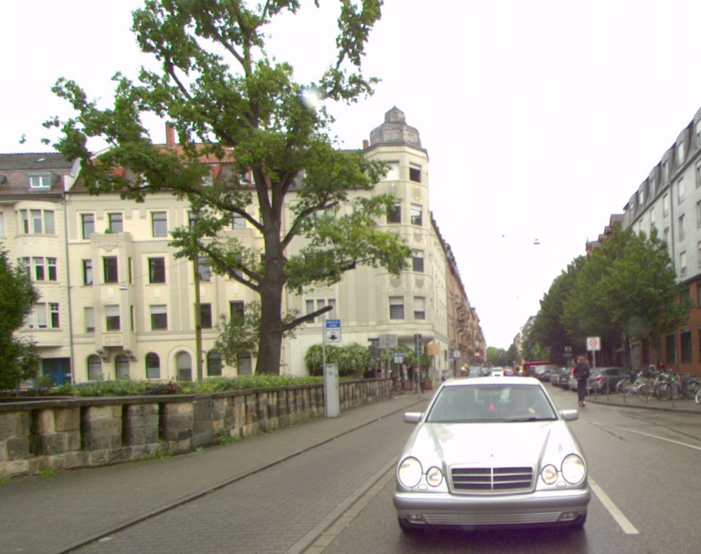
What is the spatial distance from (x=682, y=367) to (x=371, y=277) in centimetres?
2503

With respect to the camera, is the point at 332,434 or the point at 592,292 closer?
the point at 332,434

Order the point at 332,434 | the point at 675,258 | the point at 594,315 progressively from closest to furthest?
the point at 332,434 → the point at 675,258 → the point at 594,315

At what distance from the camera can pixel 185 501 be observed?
7315mm

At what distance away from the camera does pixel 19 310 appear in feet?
53.0

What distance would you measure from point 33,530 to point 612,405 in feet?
60.0

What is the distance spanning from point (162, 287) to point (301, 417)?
109 feet

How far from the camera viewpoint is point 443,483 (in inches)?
160

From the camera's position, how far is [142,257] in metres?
47.7

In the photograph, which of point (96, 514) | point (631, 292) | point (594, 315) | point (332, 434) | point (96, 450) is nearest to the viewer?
point (96, 514)

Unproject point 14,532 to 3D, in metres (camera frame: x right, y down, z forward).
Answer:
(-3.30, 2.69, 6.30)

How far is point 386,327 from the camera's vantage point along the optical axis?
134 ft

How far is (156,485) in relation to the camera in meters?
8.41

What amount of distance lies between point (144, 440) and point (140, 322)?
3866cm

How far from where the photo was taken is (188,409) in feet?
35.1

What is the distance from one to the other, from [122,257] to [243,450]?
3834cm

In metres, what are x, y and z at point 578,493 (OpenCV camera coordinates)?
(1.87, 1.77, 3.86)

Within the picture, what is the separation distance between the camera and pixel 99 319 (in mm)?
46840

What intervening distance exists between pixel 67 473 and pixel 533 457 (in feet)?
24.7

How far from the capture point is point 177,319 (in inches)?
1815

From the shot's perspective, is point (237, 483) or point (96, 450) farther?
point (96, 450)

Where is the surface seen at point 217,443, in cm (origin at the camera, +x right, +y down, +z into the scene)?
(-254, 342, 1159)

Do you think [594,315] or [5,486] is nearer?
[5,486]
